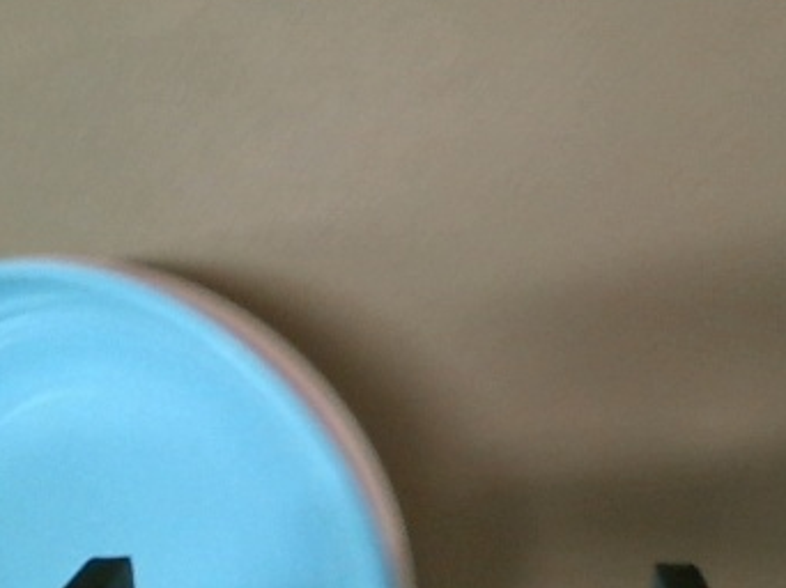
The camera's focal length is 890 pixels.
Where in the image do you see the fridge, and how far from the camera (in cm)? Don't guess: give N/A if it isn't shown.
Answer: N/A
In the approach direction, what's the distance between the fingertips and the blue plate at pixel (65, 490)? Don't guess: give N/A if it isn't shown.
Answer: 10.5 cm
